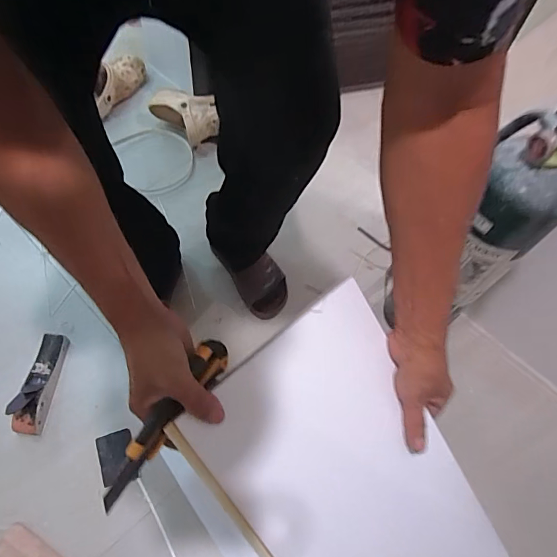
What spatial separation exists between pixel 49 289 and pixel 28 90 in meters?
0.665

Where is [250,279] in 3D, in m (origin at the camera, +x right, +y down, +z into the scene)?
(-0.067, 0.011, 0.908)

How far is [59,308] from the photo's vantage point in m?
0.864

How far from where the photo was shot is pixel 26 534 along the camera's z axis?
630mm

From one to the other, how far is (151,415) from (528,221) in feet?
1.728

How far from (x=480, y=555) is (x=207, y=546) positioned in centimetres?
43.7

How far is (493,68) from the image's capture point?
0.329 meters

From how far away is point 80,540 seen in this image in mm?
639

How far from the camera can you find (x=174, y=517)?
684mm

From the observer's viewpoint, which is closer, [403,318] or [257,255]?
[403,318]

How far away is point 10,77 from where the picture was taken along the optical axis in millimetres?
317

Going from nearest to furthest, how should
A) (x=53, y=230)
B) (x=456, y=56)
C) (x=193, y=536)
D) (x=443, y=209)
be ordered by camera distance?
(x=456, y=56), (x=53, y=230), (x=443, y=209), (x=193, y=536)

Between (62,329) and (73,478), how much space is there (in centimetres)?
30.9

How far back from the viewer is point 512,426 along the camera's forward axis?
94.2cm

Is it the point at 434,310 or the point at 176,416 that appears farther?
the point at 434,310

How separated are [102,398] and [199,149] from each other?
688 millimetres

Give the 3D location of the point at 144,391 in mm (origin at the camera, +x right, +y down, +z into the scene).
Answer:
(-119, 101, 344)

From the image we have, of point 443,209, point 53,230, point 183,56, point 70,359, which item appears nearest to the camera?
point 53,230

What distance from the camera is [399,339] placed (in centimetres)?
46.4

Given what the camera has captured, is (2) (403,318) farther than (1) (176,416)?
Yes

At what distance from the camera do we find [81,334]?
2.774 feet

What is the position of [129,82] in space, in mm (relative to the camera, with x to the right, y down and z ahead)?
(-419, -520, 1191)

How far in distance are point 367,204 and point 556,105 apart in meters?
0.423
